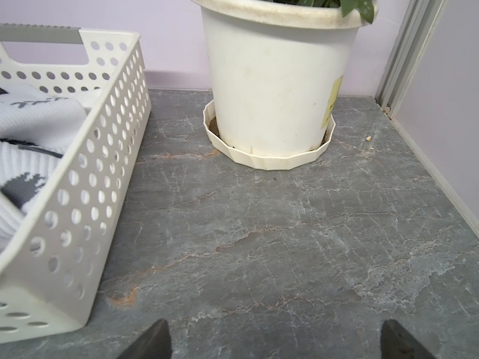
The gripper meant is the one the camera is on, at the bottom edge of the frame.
| end effector to the plant at (278,74) axial | 15.8 cm |
| horizontal and vertical gripper correction for the plant at (278,74) | 0.2 cm right, 8.4 cm up |
